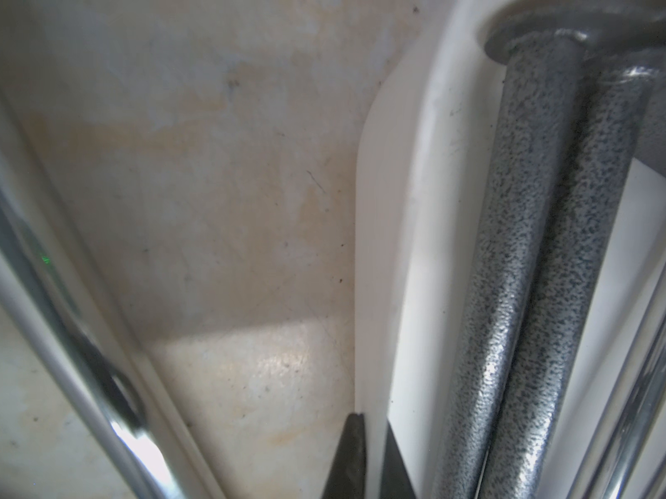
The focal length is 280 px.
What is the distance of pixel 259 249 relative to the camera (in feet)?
0.378

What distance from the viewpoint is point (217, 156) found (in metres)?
0.106

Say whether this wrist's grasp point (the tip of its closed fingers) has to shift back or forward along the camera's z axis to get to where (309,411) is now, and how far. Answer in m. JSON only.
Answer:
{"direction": "forward", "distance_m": 0.043}

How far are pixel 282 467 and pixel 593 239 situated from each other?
0.528 ft

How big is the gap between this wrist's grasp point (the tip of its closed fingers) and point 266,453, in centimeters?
7.2

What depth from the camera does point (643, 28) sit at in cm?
6.3

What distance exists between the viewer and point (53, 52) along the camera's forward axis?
0.301ft

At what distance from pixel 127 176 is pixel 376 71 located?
0.315 ft

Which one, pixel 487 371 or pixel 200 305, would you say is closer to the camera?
pixel 487 371

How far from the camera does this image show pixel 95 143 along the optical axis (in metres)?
0.098

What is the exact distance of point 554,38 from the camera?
0.237 ft

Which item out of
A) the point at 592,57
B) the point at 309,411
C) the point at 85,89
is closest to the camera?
the point at 592,57

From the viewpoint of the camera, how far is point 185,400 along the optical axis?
0.123 m

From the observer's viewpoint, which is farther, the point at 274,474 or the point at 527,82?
the point at 274,474

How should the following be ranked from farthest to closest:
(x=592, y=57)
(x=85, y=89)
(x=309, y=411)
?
(x=309, y=411), (x=85, y=89), (x=592, y=57)

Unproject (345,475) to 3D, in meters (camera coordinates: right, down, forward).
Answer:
(0.003, 0.052, 0.066)

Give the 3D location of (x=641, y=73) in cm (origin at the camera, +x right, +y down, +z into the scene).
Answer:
(8.2, -4.4, 6.9)

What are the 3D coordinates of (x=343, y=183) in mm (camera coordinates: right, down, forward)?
(5, -25, 116)

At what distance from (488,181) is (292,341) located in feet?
0.324

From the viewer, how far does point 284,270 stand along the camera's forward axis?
11.9cm

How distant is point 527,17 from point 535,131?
0.028 m

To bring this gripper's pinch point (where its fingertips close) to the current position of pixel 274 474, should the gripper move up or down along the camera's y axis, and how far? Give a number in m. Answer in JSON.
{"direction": "down", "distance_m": 0.053}

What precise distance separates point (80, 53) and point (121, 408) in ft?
0.343

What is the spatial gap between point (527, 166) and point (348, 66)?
7.2 centimetres

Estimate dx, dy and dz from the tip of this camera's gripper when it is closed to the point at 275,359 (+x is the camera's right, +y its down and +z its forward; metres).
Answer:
(-0.034, -0.007, 0.034)

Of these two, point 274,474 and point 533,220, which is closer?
point 533,220

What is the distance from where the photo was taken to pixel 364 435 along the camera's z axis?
78 millimetres
